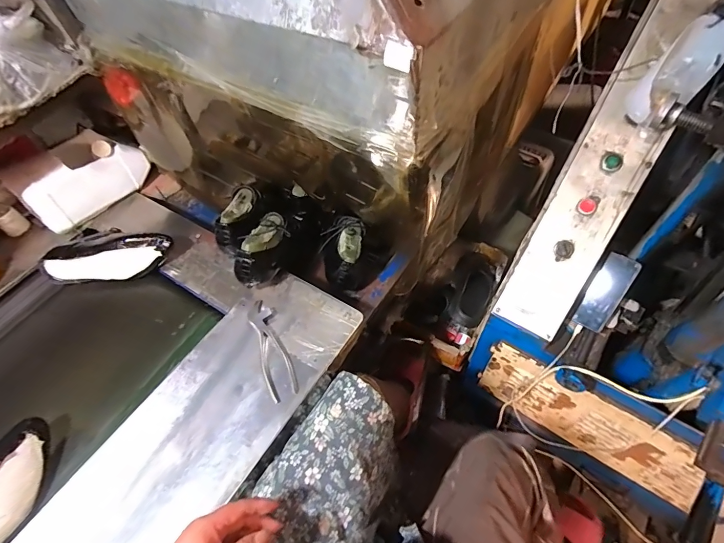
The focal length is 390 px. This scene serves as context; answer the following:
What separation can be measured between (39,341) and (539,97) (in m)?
1.278

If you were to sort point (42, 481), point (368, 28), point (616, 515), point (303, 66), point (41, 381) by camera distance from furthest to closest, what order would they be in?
1. point (616, 515)
2. point (41, 381)
3. point (42, 481)
4. point (303, 66)
5. point (368, 28)

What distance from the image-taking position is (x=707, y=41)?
23.94 inches

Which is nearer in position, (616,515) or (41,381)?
(41,381)

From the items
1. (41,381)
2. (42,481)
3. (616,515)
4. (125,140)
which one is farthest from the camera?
(616,515)

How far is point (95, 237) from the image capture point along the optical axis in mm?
794

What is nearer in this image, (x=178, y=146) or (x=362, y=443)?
(x=362, y=443)

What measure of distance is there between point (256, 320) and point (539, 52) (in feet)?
2.650

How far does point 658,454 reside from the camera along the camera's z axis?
81.8cm

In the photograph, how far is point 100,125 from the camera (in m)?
1.002

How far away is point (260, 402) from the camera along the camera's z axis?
62.8 centimetres

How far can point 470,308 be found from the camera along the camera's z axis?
104.7 centimetres

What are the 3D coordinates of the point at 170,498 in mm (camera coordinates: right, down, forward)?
(-262, 311, 537)

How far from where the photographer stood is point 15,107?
26.51 inches

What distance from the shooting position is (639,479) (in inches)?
36.98

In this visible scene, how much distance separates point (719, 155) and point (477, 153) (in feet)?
1.176

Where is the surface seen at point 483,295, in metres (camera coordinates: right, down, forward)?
(0.335, 0.066, 1.078)

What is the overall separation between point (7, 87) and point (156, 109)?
25.0 centimetres

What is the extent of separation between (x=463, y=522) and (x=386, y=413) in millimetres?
177

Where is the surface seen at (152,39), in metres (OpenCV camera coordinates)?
(-0.389, -0.432, 0.728)

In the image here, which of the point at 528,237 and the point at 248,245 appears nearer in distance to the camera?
the point at 248,245

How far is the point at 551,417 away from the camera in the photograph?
98.9cm

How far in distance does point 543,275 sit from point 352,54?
1.861 ft
